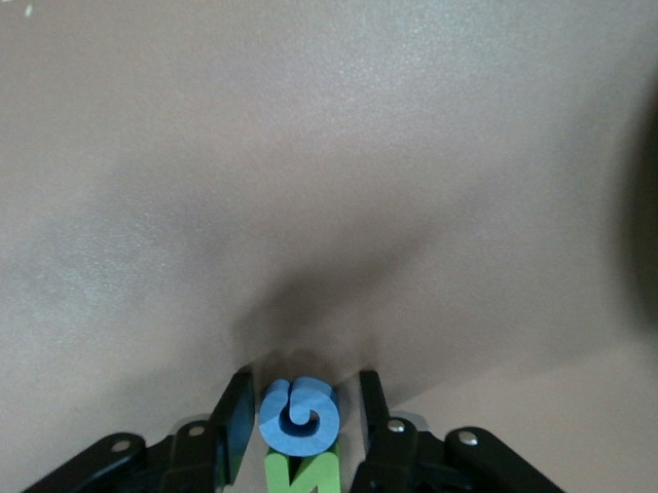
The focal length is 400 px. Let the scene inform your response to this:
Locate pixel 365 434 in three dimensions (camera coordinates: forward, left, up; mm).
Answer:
(137, -12, -65)

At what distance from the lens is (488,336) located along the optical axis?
5.83 inches

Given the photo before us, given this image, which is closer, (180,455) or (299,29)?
(180,455)

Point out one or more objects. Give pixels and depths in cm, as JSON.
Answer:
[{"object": "blue curled letter", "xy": [299, 412], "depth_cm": 14.6}, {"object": "green letter", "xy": [301, 475], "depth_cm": 15.7}]

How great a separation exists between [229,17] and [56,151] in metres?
0.074

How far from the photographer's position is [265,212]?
0.137 m

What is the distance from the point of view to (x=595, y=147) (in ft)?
0.426

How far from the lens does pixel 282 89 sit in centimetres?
12.7

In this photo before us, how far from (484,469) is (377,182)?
0.088 m

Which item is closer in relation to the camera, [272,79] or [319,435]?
[272,79]

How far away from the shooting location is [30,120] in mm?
131

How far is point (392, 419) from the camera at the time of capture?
11.8 centimetres

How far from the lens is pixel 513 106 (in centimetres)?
12.7

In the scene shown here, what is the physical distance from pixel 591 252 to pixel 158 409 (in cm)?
17.4

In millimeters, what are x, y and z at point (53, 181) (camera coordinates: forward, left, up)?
(136, 96, 23)

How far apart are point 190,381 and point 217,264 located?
0.050m

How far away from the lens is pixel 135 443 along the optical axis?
108 millimetres
